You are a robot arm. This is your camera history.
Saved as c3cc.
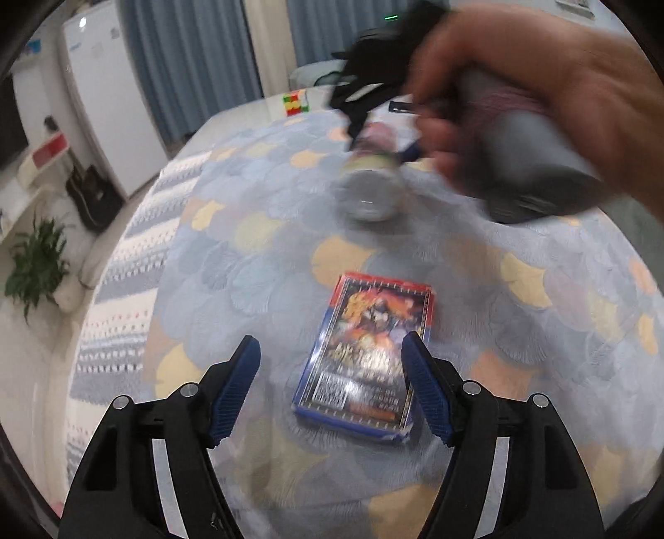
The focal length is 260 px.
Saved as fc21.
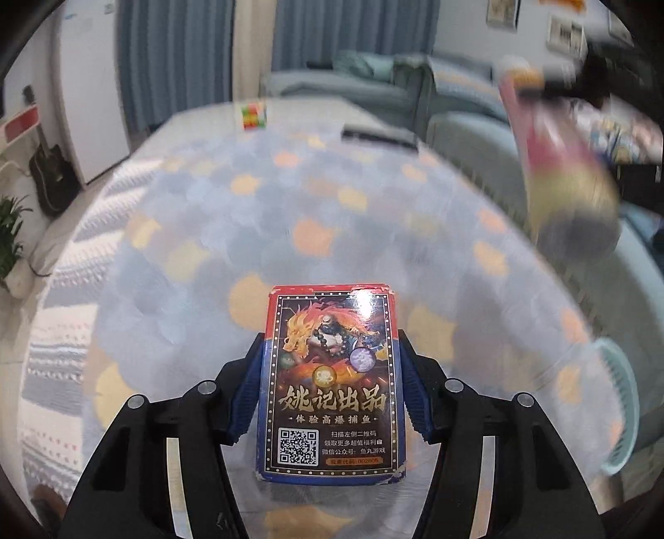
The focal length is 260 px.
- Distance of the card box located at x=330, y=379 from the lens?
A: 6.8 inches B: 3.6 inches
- B
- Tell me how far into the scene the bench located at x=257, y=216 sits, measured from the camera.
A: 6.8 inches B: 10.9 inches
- B
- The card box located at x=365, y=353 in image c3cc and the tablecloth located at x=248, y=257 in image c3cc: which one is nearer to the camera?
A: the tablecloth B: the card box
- B
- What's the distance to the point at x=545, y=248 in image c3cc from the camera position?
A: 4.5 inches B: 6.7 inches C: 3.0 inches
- B
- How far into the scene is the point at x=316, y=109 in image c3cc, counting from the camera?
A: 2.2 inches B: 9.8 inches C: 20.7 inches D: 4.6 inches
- C
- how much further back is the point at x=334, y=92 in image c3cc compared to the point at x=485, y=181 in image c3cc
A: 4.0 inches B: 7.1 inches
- A
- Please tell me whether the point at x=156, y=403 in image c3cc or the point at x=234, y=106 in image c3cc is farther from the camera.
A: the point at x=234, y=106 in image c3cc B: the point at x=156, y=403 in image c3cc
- A
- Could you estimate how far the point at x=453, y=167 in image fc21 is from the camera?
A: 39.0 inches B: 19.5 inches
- A
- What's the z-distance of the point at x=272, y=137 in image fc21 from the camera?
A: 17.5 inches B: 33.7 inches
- A
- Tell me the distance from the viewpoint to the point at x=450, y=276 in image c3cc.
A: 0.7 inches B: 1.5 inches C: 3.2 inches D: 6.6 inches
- D
